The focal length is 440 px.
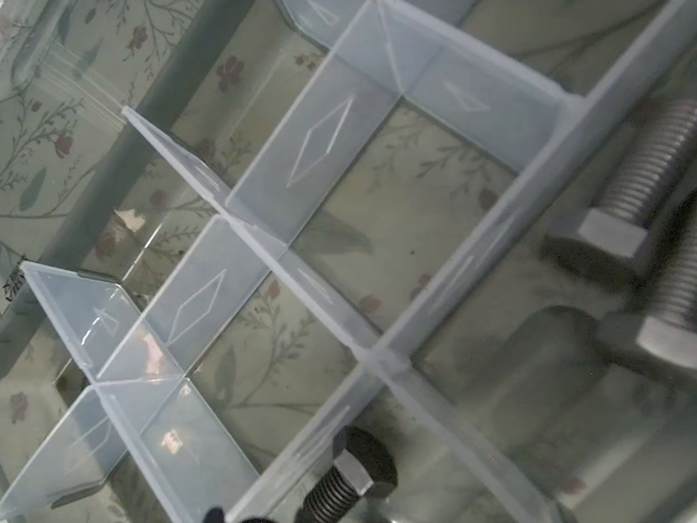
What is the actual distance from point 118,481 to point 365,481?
0.432 ft

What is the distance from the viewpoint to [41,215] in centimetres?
23.7

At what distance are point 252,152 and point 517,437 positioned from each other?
0.150 m

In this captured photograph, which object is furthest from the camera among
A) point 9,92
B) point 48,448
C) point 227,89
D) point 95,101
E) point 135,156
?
point 9,92

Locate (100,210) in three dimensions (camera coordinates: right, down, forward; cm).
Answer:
(-11.0, -2.1, 17.8)

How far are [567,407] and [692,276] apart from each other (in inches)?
1.87

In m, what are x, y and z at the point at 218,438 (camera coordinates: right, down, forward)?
(-0.054, 0.068, 0.169)

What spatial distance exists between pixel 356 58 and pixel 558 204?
8.1 centimetres

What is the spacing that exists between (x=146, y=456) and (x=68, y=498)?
3.33 inches

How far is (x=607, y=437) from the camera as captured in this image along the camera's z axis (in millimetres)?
149

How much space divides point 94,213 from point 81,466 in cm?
10.3

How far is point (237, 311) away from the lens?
0.611ft

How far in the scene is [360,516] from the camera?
0.526 ft

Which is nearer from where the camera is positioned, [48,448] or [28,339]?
[48,448]

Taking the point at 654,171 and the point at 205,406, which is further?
the point at 205,406

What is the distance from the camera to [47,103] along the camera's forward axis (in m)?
0.251

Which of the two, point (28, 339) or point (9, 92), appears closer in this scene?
point (28, 339)

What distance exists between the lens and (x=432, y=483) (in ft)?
0.514

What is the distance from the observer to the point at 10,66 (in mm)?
263

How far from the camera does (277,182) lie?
0.148 metres

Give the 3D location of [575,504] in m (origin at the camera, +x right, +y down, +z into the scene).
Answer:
(0.067, 0.070, 0.147)

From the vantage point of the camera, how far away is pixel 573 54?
0.171 meters

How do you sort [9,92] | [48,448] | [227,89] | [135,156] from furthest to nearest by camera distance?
[9,92] → [227,89] → [135,156] → [48,448]
